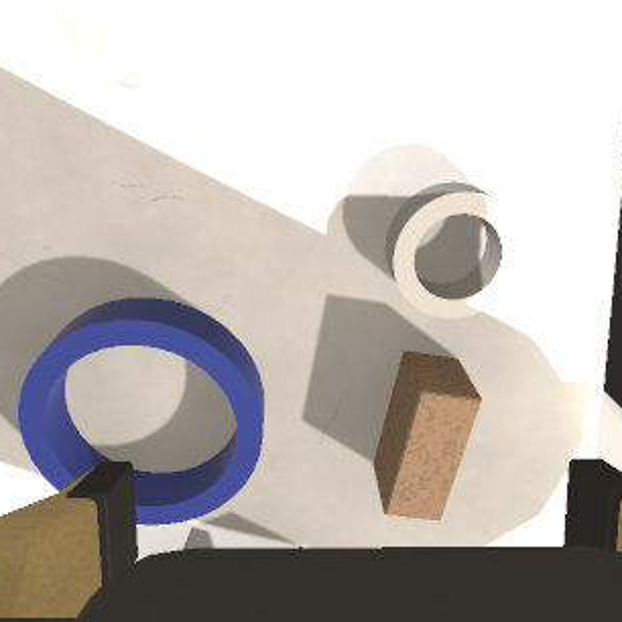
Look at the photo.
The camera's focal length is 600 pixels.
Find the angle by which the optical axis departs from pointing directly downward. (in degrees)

21

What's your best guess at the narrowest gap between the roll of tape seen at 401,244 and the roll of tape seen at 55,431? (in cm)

6.7

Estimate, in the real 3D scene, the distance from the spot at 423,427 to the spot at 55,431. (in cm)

15.0

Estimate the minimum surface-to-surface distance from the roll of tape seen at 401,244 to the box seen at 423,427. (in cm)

2.3

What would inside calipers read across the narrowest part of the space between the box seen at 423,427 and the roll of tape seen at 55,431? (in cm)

5.4

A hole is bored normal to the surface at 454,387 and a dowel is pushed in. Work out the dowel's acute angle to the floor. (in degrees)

1

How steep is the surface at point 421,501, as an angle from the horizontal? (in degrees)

0

